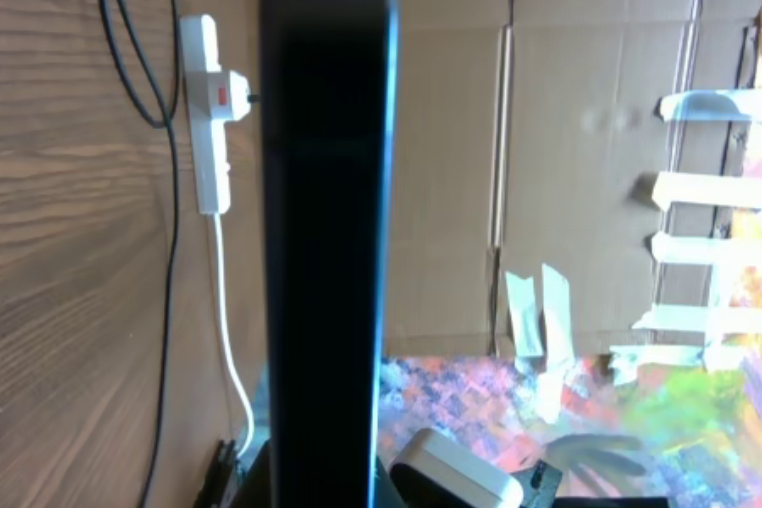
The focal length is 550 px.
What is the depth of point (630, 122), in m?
0.943
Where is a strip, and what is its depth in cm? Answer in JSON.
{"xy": [727, 320], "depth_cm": 105.5}
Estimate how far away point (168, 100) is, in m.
0.507
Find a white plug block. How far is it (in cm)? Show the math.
Position in the image: (219, 104)
Opposite edges: (210, 17), (229, 206)
Apparent size = sqrt((229 - 210)^2 + (206 - 17)^2) = 190 px
Actual size: about 20.2 cm
Depth = focal length * actual size / apparent size = 550 * 20.2 / 190 = 58.5 cm
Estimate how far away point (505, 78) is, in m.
0.926
